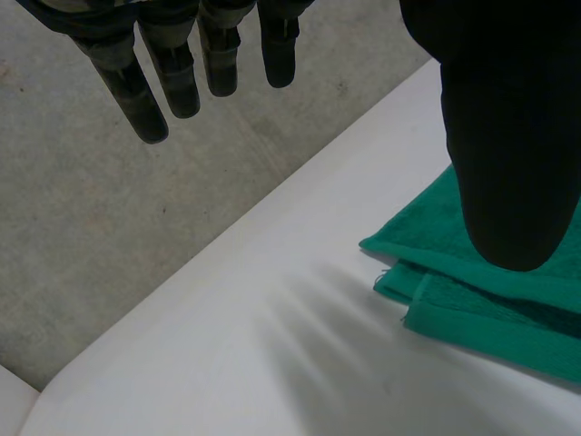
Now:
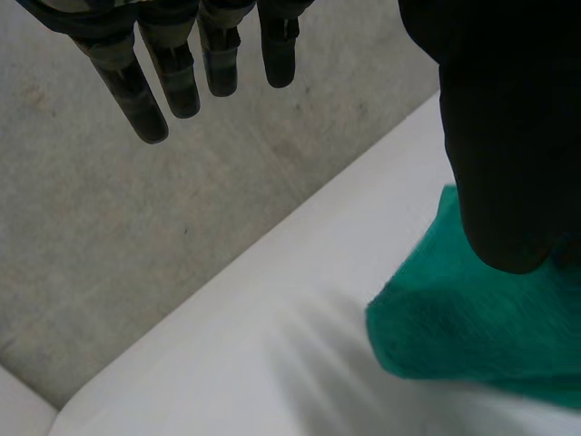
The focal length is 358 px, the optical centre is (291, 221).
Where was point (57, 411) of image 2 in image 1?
[38, 392]
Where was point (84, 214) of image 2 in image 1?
[59, 194]
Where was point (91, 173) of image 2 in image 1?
[64, 152]
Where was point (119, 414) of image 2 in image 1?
[98, 391]
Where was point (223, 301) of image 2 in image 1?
[202, 278]
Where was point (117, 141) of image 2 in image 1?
[91, 118]
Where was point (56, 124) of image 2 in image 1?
[25, 101]
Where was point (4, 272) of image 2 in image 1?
out of view
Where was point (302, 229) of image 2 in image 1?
[281, 206]
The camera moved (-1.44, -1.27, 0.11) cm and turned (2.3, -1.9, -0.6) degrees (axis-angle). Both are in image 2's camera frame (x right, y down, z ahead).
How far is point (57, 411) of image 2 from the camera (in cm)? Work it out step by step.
In image 1: (38, 392)
Lens distortion: small
With the camera's turn undone = (38, 392) rotated by (-2.3, 1.9, 0.6) degrees = (49, 403)
Disparity in x = 49 - 57 = -8 px, too small to triangulate
Estimated depth ≈ 59.6 cm
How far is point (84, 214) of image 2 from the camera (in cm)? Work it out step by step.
In image 1: (59, 194)
Lens distortion: small
With the camera's turn undone = (59, 194) rotated by (-2.3, 1.9, 0.6) degrees = (76, 207)
Disparity in x = 76 - 84 = -8 px, too small to triangulate
Estimated depth ≈ 58.6 cm
